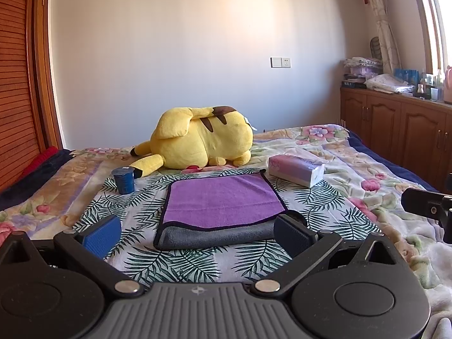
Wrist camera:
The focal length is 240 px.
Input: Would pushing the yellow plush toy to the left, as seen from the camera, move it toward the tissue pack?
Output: no
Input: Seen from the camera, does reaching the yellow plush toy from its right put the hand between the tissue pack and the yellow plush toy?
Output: yes
